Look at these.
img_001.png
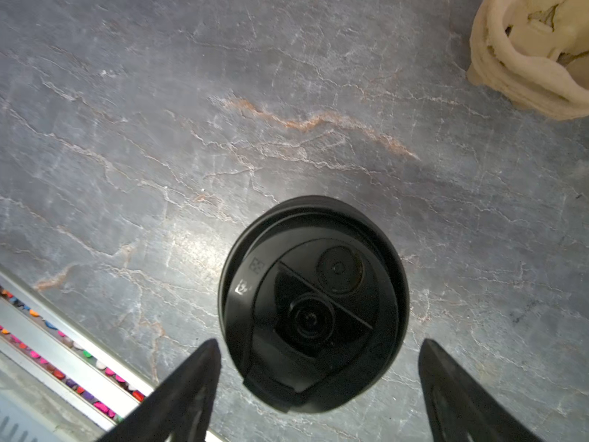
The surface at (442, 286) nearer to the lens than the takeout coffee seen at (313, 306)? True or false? False.
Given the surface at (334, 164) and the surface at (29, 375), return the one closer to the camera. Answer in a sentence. Between the surface at (334, 164) and the surface at (29, 375), the one closer to the camera is the surface at (334, 164).
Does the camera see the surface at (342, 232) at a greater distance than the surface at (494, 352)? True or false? False.
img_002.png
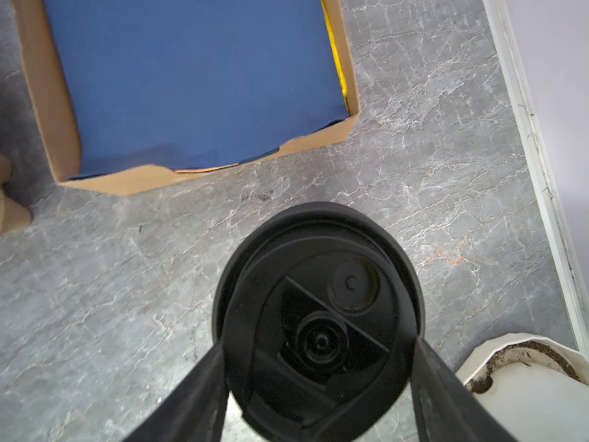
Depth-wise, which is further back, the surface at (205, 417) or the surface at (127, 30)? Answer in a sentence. Of the pair the surface at (205, 417) and the surface at (127, 30), the one farther out is the surface at (127, 30).
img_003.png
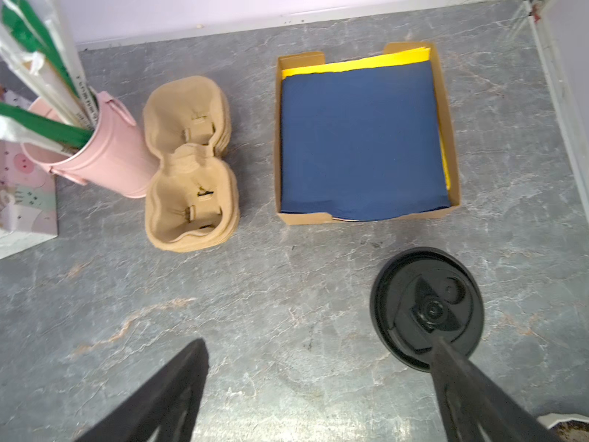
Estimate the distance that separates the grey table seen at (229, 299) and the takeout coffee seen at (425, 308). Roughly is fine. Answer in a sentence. distance from the grey table seen at (229, 299) to the takeout coffee seen at (425, 308) is roughly 24 cm
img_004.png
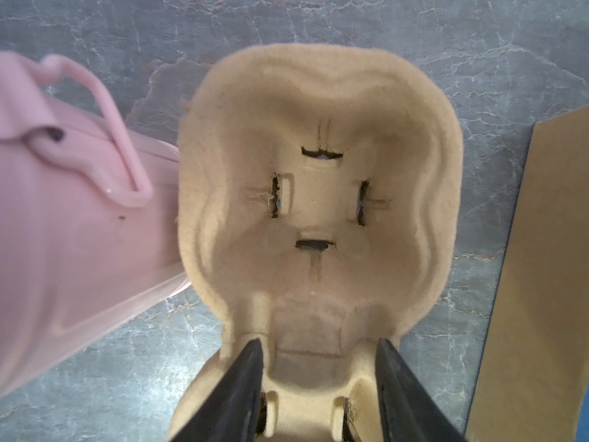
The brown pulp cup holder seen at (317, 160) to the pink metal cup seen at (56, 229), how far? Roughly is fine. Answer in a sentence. The brown pulp cup holder seen at (317, 160) and the pink metal cup seen at (56, 229) are 10 cm apart.
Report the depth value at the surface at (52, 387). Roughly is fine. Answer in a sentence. Seen from the camera, the surface at (52, 387) lies at a depth of 17 cm.
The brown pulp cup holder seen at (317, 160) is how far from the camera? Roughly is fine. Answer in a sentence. The distance from the camera to the brown pulp cup holder seen at (317, 160) comes out to 13 cm.
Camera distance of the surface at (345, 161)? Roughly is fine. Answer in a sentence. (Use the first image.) The surface at (345, 161) sits 22 cm from the camera.
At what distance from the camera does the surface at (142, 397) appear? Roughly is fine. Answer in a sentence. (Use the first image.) In camera coordinates, the surface at (142, 397) has a depth of 26 cm.
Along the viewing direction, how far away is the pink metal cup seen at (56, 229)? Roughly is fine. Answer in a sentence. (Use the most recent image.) The range from the camera to the pink metal cup seen at (56, 229) is 6 cm.
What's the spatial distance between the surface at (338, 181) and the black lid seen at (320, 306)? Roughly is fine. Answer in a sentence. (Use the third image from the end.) A straight line from the surface at (338, 181) to the black lid seen at (320, 306) would be 16 cm long.
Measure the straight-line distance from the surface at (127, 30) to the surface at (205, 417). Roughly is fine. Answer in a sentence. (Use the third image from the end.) Taking depth into account, the surface at (127, 30) and the surface at (205, 417) are 24 cm apart.
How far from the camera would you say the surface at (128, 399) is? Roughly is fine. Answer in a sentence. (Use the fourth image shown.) The surface at (128, 399) appears at a camera distance of 17 cm.
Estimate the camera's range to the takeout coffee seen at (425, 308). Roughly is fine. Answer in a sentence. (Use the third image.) From the lens, the takeout coffee seen at (425, 308) is about 18 cm away.
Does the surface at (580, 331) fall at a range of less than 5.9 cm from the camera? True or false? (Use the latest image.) False.
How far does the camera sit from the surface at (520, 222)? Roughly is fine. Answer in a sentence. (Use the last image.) The picture puts the surface at (520, 222) at a depth of 13 cm.
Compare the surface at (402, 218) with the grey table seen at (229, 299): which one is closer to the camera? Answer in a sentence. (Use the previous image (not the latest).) Checking the surface at (402, 218) against the grey table seen at (229, 299), the one with less depth is the surface at (402, 218).
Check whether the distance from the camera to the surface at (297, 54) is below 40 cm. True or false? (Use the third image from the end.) True.
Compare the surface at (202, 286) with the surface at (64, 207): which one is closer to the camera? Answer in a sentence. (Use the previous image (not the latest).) In the depth comparison of the surface at (202, 286) and the surface at (64, 207), the closer one is the surface at (202, 286).
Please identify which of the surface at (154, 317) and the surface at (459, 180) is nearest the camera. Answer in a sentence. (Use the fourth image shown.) In the comparison between the surface at (154, 317) and the surface at (459, 180), the closer to the camera is the surface at (459, 180).
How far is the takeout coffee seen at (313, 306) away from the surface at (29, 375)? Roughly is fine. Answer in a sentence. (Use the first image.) From the takeout coffee seen at (313, 306) to the surface at (29, 375) it is 32 cm.
